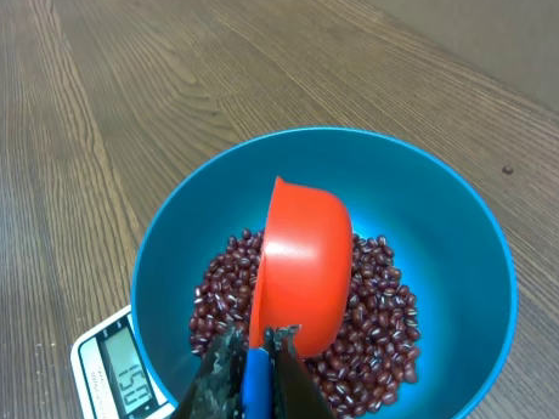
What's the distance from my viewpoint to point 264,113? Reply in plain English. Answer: The distance from the camera to point 264,113 comes out to 0.405 m.
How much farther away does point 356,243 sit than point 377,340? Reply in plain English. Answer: With point 377,340 set to zero depth, point 356,243 sits at 0.041 m.
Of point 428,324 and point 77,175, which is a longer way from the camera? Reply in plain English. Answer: Comparing point 428,324 with point 77,175, the object at greater depth is point 77,175.
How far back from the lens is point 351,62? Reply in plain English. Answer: The distance between the lens and point 351,62 is 0.444 m.
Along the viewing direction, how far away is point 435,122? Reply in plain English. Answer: From the viewpoint of this photo, point 435,122 is 0.371 m away.
